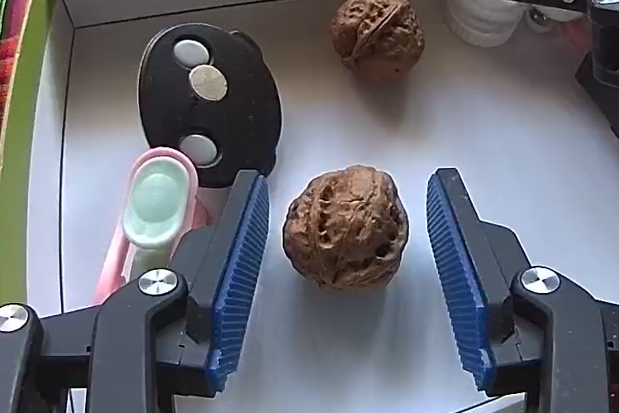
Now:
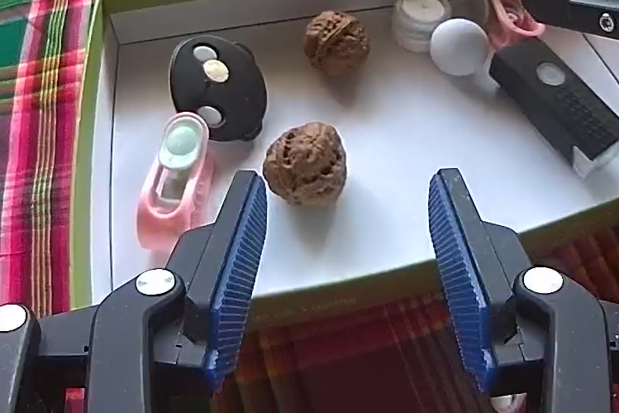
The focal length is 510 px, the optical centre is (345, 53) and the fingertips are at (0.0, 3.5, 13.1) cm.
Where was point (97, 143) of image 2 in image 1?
[37, 176]
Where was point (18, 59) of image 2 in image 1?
out of view
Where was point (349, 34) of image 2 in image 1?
[400, 25]
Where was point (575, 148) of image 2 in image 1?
out of view
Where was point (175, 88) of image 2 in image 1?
[146, 106]
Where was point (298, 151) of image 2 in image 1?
[343, 222]
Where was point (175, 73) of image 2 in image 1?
[147, 82]
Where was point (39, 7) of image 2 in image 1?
out of view
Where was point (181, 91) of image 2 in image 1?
[155, 111]
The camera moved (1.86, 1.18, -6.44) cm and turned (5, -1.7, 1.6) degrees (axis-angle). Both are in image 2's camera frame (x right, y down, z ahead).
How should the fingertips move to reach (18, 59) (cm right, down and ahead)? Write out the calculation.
In image 1: out of view, so can't triangulate
Depth ≈ 22.0 cm
Right of the camera ≈ -16.5 cm
Down from the camera ≈ 0.3 cm
From the fingertips = (right, down, depth) − fingertips = (-16.5, 0.3, 22.0) − (0.0, 3.5, 13.1) = (-16.5, -3.2, 8.9) cm
Is that point where the fingertips would close? no
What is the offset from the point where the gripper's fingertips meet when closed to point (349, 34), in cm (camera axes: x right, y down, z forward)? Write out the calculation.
In image 1: (400, 25)
Lens distortion: small
Without the rotation = (400, 25) rotated by (-5, 1.7, -1.6) degrees = (415, 68)
Disparity in x = 415 − 349 = 66 px
Pixels from centre = 415 − 345 = 70 px
Depth = (focal length × move right − pixels from centre × move ahead) / disparity = (510 × 1.86 − 70 × (-6.44)) / 66 = (948.6 − (-450.8)) / 66 = 1399.4 / 66 = 21.2 cm
Right of the camera = (x − centre x) × depth / focal length = (349 − 345) × 21.2 / 510 = 0.2 cm
Down from the camera = (y − centre y) × depth / focal length = (34 − 53) × 21.2 / 510 = -0.8 cm
From the fingertips = (right, down, depth) − fingertips = (0.2, -0.8, 21.2) − (0.0, 3.5, 13.1) = (0.2, -4.3, 8.1) cm
Is that point where the fingertips would close? no
